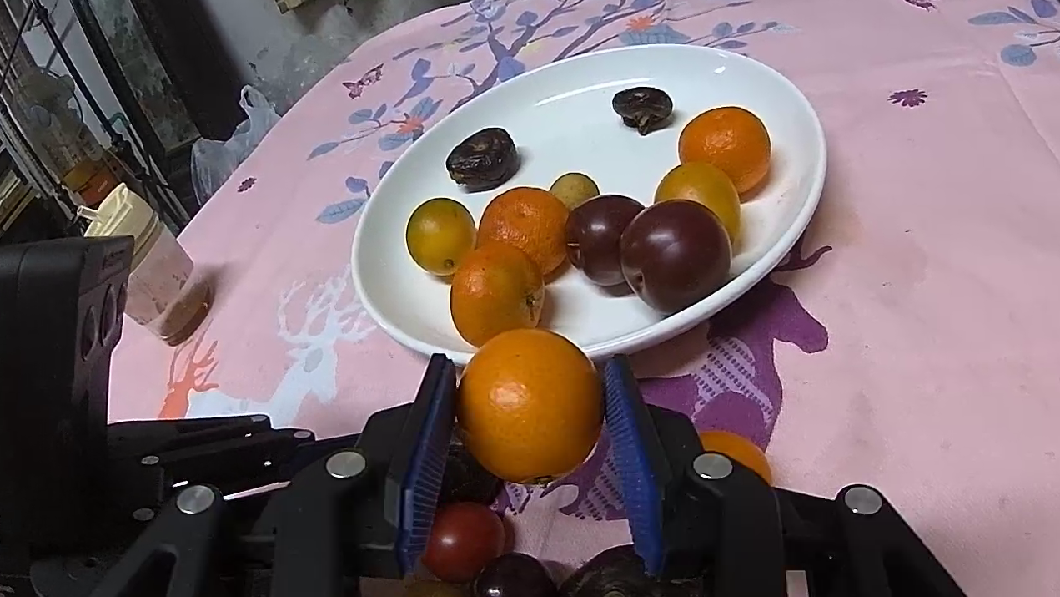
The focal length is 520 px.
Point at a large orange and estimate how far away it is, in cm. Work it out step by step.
Pixel: (497, 294)
Edges: (451, 305), (540, 274)
Apparent size = √((540 - 451)² + (305 - 274)²) = 94 px
Physical size ≈ 3.7 cm
Distance from the camera = focal length × physical size / apparent size = 520 × 3.7 / 94 = 20.5 cm
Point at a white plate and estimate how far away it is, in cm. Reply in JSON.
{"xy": [562, 123], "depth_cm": 33.8}
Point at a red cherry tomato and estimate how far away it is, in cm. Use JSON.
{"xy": [465, 542], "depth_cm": 14.5}
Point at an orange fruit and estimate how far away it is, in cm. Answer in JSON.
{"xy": [530, 392], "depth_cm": 11.2}
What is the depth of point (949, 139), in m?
0.202
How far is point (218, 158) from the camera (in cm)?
115.5
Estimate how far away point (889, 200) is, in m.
0.197
